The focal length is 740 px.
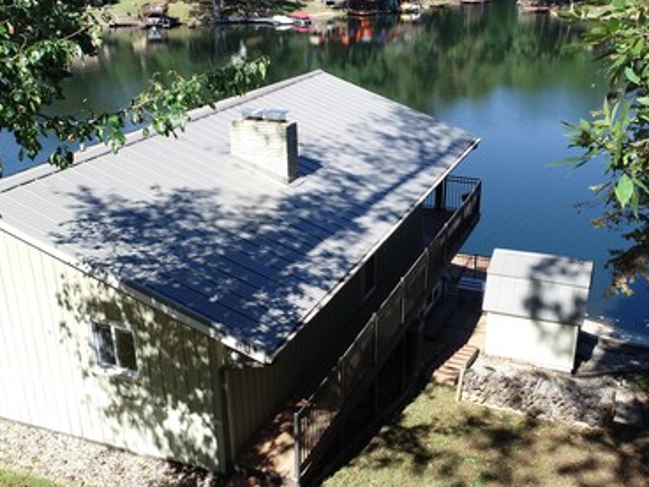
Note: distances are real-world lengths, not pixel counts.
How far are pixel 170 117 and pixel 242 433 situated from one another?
22.8 feet

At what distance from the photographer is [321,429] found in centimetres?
1231

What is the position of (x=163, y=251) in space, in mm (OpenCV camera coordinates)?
(-2625, 132, 12164)

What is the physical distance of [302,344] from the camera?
13.7 metres

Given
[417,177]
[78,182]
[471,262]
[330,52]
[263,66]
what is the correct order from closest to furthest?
1. [263,66]
2. [78,182]
3. [417,177]
4. [471,262]
5. [330,52]

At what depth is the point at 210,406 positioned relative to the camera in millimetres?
11784

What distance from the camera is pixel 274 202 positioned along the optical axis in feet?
48.0

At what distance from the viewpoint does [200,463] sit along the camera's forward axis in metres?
12.5

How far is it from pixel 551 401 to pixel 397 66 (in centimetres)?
5093

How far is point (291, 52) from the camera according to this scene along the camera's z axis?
68.4 m

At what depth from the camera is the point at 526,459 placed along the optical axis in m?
13.6

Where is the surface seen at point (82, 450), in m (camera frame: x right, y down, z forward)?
(-4.30, 3.68, 13.26)

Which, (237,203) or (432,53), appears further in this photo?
(432,53)

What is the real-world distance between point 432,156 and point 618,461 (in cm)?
888

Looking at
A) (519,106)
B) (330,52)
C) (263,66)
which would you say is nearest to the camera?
(263,66)

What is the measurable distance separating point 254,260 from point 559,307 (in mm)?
8328

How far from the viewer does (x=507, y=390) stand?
1585cm

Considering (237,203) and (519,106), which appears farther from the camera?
(519,106)

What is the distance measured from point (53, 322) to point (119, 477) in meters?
2.85

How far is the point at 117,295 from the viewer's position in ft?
38.5

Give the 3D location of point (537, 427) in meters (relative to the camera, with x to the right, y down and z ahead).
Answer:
(4.33, 3.76, 14.75)

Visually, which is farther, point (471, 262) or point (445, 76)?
point (445, 76)

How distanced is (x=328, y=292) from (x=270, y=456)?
2886mm
